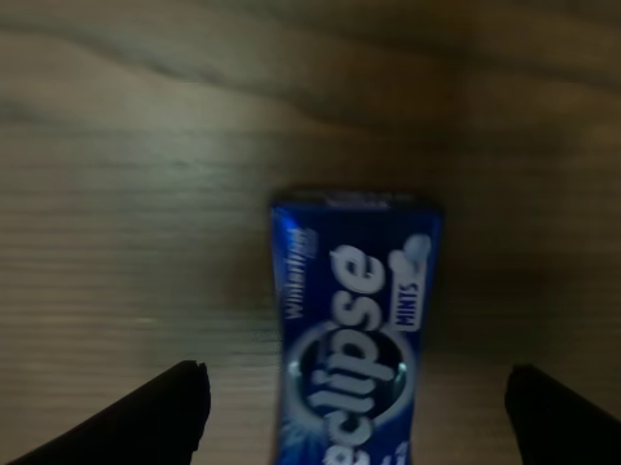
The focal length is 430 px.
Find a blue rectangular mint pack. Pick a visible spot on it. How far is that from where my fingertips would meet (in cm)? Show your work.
Where the fingertips would meet: pixel (363, 366), depth ≈ 9.9 cm
Blue rectangular mint pack: pixel (355, 238), depth ≈ 9.4 cm
Forward = object depth - fingertip depth = 9.4 - 9.9 = -0.5 cm
Right of the fingertips ≈ -0.2 cm
Down from the fingertips ≈ -3.0 cm
Distance = √(forward² + right² + down²) = √((-0.5)² + (-0.2)² + (-3.0)²) = 3.0 cm
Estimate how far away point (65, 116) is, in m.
0.105
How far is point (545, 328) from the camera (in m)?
0.129
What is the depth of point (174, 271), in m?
0.117
